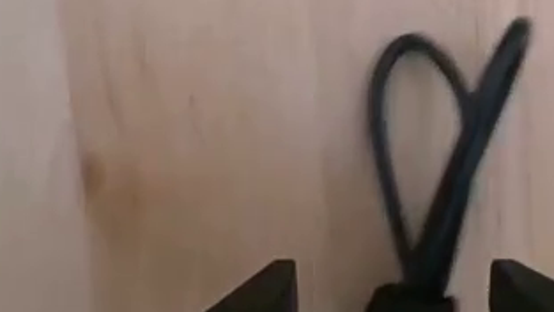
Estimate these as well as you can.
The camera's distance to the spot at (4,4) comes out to 110 millimeters.
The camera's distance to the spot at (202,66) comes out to 117 millimeters.
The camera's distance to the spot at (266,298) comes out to 86 millimeters.
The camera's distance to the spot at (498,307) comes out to 98 millimeters.
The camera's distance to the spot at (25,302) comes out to 114 millimeters.
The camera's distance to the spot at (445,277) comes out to 125 millimeters.
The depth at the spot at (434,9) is 125 millimeters.
